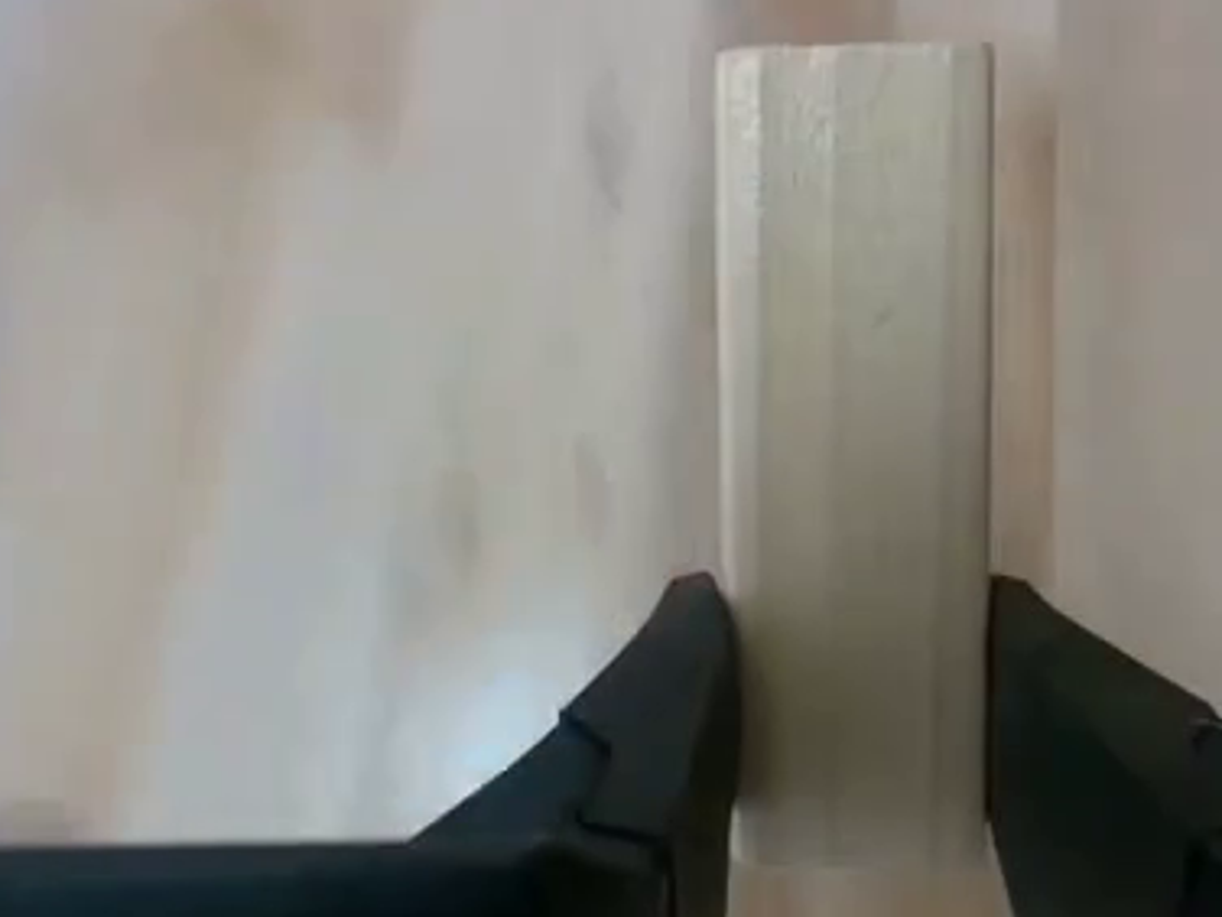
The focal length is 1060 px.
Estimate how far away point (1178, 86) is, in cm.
23.8
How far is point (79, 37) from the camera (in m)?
0.239
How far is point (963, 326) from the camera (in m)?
0.094
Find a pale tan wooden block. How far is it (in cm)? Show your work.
Position in the image: (853, 121)
Opposite edges: (854, 47), (854, 863)
Size in pixels = 863 − 47 = 816 px
Real size ≈ 7.4 cm
Distance = focal length × real size ÷ size in pixels = 1060 × 7.4 ÷ 816 = 9.6 cm
